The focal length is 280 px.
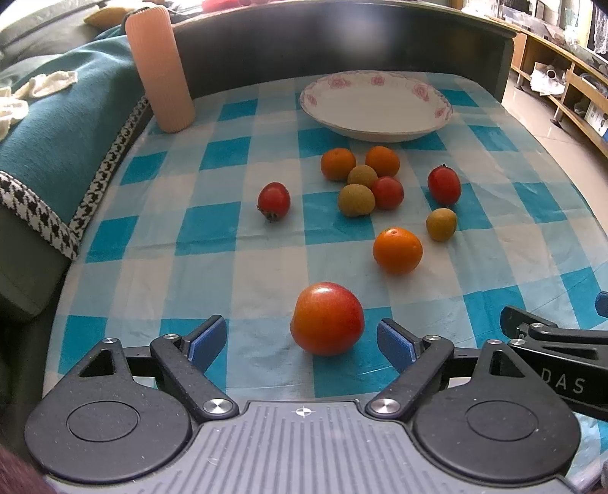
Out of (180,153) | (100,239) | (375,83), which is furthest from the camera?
(375,83)

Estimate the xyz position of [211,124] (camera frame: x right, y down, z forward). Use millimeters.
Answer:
(-129, -186, 352)

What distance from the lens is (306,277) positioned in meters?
0.207

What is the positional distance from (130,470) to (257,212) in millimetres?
226

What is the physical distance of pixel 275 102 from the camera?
0.370 metres

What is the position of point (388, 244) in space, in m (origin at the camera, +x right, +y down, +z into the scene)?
(0.056, -0.009, 0.184)

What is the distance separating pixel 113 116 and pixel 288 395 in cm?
38.6

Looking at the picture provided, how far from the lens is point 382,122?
0.989 ft

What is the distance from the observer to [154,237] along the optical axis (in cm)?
24.0

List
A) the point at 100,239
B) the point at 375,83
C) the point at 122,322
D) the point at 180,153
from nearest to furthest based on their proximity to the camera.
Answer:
the point at 122,322 → the point at 100,239 → the point at 180,153 → the point at 375,83

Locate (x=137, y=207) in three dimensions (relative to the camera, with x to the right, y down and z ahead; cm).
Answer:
(-17.9, -5.5, 26.7)

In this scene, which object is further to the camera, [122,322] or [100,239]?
[100,239]

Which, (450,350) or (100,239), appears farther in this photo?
(100,239)

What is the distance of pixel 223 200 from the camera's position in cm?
26.0

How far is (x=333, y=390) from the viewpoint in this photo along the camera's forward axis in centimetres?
16.0

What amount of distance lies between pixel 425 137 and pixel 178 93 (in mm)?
322

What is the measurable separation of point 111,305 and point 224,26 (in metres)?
0.401

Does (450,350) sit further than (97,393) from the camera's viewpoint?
Yes

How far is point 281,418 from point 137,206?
288 mm

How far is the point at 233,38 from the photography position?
32.8 centimetres

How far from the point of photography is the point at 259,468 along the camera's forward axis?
4.2 centimetres

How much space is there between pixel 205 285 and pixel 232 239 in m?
0.045

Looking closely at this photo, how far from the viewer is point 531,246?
196 millimetres
